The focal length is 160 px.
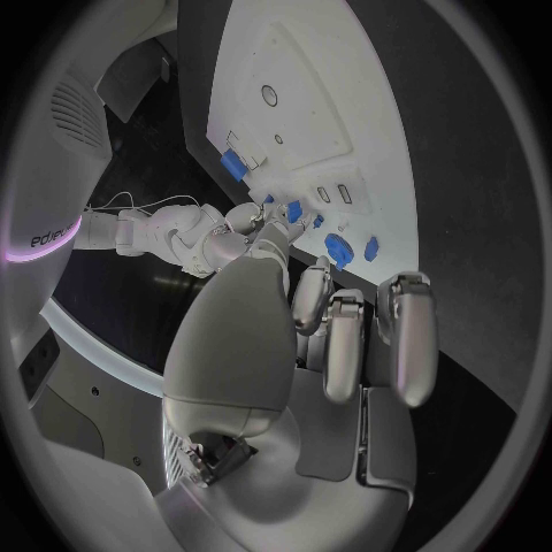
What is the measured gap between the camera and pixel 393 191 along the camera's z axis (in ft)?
0.373

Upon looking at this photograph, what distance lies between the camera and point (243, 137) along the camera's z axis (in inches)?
7.81

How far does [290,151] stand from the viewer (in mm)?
168

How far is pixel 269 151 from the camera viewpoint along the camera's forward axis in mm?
208

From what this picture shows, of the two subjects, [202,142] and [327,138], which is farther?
[202,142]

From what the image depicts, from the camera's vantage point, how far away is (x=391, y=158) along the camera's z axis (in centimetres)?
9.3

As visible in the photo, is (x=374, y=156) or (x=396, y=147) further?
(x=374, y=156)

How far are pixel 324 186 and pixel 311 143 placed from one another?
0.051 metres

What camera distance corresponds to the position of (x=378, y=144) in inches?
3.68

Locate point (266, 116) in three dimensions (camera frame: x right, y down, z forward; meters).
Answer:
(-0.013, -0.149, 0.145)

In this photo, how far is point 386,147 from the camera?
9.0 centimetres

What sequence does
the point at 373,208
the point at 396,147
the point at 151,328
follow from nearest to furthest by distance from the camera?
the point at 396,147, the point at 373,208, the point at 151,328

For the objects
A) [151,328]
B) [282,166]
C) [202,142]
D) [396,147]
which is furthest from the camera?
[151,328]

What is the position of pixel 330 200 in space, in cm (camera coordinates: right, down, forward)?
(6.9, -7.9, 18.8)

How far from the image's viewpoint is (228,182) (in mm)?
504

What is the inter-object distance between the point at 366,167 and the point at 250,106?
0.481 ft

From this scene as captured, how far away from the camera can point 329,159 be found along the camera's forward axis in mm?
146

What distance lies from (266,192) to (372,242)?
22.6 cm

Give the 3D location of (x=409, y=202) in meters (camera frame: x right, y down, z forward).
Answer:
(0.123, -0.055, 0.107)

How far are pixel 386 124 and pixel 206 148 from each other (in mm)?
484

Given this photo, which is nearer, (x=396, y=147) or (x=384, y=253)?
(x=396, y=147)

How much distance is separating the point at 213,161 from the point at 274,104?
417 mm

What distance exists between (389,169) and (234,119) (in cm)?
22.4
